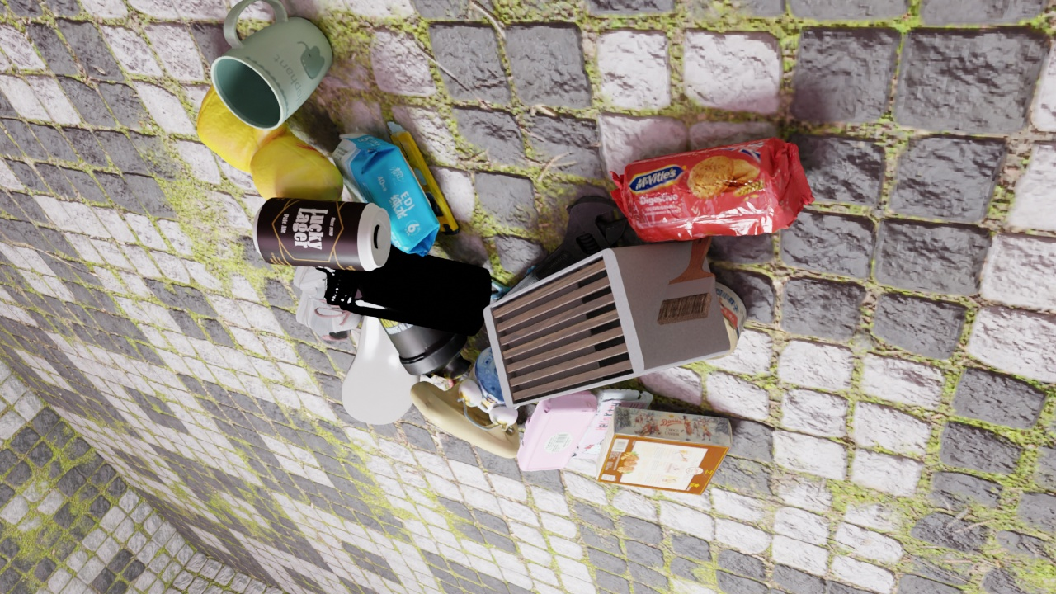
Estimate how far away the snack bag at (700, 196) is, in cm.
66.0
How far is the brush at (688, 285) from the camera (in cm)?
67.5
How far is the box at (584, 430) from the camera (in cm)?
101.6
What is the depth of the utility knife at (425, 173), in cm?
86.4
